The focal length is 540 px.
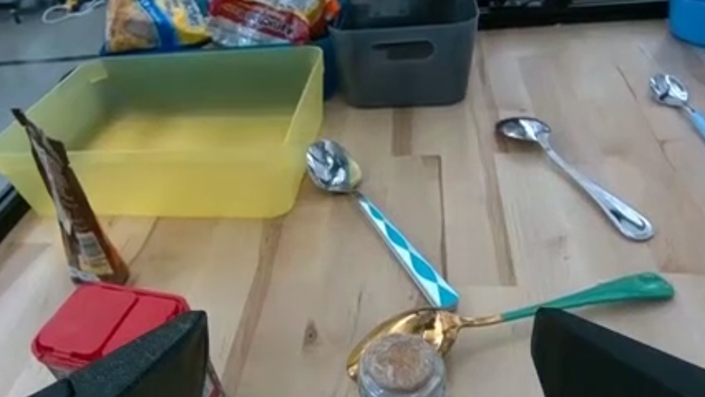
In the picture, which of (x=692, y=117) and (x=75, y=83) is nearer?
(x=692, y=117)

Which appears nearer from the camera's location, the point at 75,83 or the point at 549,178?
the point at 549,178

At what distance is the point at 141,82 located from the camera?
559 millimetres

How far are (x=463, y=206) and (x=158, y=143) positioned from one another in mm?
310

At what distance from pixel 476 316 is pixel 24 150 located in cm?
38.9

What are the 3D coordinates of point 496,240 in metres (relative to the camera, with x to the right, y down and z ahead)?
(0.100, 0.029, 0.379)

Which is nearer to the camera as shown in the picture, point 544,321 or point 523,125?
point 544,321

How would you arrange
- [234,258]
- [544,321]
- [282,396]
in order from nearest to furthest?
[544,321] → [282,396] → [234,258]

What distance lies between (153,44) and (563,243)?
44.9 cm

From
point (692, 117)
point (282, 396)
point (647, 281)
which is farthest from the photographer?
point (692, 117)

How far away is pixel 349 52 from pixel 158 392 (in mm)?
462

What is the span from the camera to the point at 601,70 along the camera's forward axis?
0.57 meters

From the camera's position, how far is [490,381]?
11.41 inches

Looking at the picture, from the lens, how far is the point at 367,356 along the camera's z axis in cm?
25.0

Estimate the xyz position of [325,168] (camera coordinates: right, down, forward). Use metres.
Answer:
(-0.022, -0.024, 0.440)

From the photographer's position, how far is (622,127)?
48.1 cm

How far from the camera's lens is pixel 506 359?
30.0 cm

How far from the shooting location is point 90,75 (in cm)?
54.6

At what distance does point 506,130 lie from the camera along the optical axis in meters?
0.48

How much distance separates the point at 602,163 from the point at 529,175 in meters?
0.06

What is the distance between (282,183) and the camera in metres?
0.41

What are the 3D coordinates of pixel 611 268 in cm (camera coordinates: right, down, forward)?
(16.5, 4.5, 35.0)

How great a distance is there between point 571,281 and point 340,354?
0.15 metres
